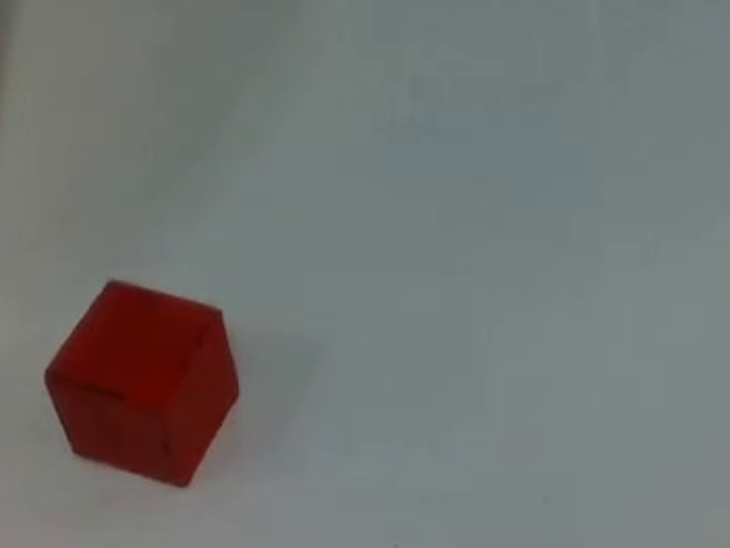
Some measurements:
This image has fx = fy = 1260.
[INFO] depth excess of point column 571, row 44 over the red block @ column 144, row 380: 185 mm
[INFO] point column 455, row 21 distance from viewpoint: 633 mm
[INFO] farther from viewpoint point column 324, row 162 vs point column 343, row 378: point column 324, row 162
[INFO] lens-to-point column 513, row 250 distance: 521 mm
